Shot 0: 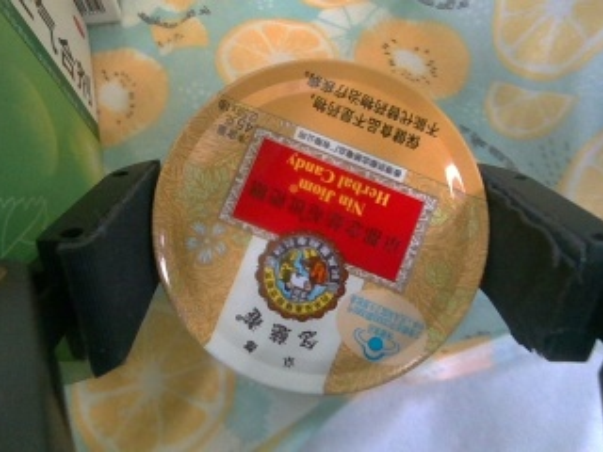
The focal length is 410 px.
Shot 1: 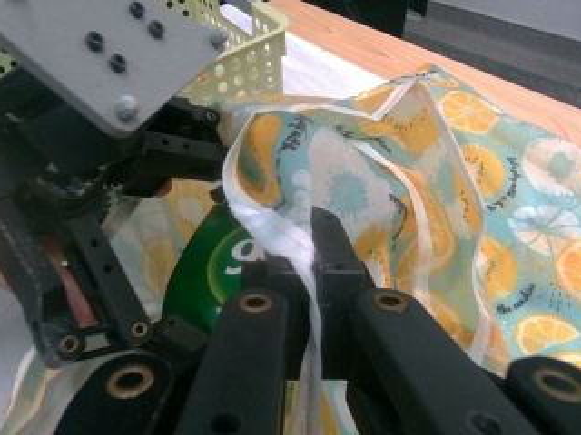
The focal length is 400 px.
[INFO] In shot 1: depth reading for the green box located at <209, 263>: 16cm.
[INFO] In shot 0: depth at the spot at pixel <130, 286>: 8cm.
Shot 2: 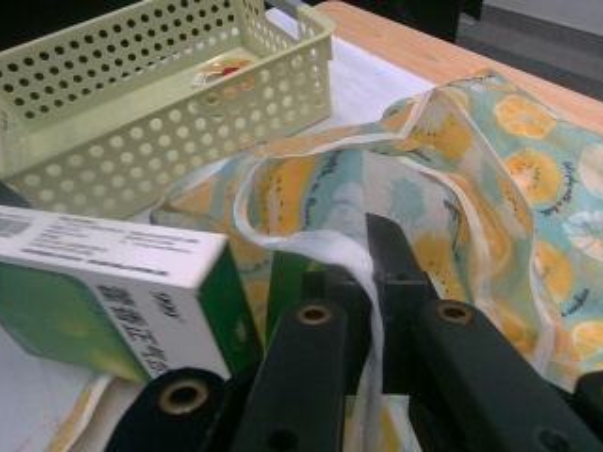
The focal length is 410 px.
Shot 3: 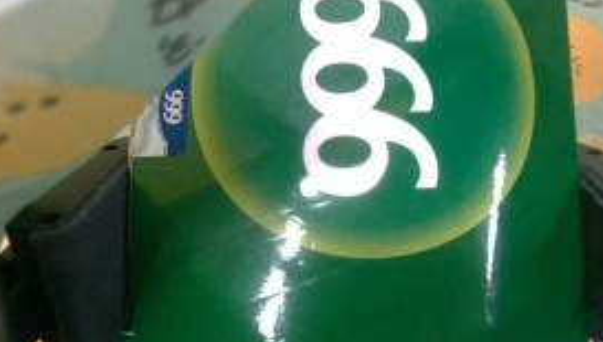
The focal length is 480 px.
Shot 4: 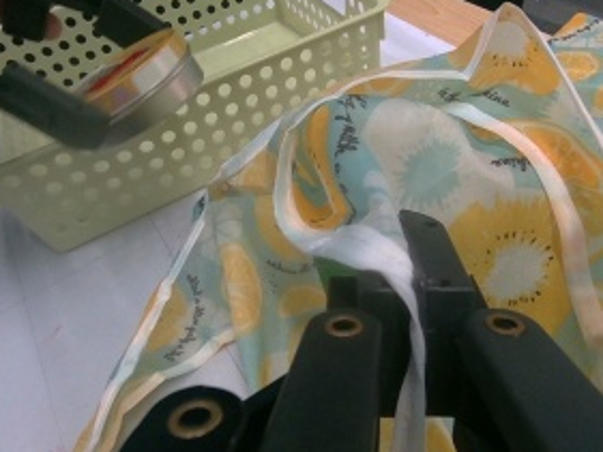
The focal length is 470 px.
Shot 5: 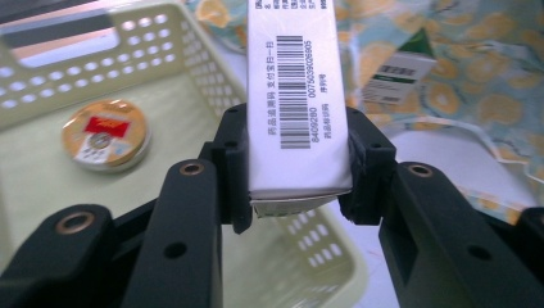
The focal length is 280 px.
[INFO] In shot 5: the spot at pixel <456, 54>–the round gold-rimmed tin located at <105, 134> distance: 46cm.
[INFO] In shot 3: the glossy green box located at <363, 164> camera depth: 7cm.
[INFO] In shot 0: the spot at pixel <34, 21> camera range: 11cm.
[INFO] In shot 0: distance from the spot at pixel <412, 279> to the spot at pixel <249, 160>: 4cm.
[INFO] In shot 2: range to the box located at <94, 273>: 16cm.
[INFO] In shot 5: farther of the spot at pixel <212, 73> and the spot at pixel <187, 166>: The spot at pixel <212, 73>.
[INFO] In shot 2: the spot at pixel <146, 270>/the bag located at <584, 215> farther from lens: The bag located at <584, 215>.
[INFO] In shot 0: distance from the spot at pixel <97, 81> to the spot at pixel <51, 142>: 7cm.
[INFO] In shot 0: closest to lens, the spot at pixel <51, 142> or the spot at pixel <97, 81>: The spot at pixel <51, 142>.
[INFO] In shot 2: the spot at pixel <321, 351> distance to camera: 6cm.
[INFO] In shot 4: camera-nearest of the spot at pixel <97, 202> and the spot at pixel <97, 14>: The spot at pixel <97, 14>.
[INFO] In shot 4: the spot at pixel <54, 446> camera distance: 25cm.
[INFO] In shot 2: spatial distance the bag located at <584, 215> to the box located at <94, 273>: 27cm.
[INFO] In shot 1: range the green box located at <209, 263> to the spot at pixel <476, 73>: 38cm.
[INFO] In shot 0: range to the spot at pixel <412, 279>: 8cm.
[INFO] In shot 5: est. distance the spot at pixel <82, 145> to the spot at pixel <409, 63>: 32cm.
